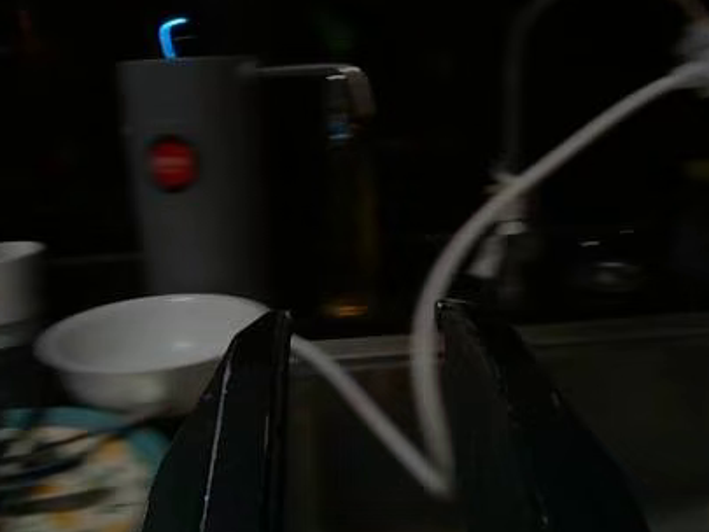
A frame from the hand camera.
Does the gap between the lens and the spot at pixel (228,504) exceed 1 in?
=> yep
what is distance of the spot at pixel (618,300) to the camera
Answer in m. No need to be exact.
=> Looks like 0.70 m.
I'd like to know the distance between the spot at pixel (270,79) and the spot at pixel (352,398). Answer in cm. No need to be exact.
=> 28 cm
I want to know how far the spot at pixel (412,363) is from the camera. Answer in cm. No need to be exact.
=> Roughly 64 cm from the viewpoint.
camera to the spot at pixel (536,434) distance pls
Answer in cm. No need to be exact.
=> Its depth is about 8 cm.
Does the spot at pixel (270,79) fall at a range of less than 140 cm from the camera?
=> yep
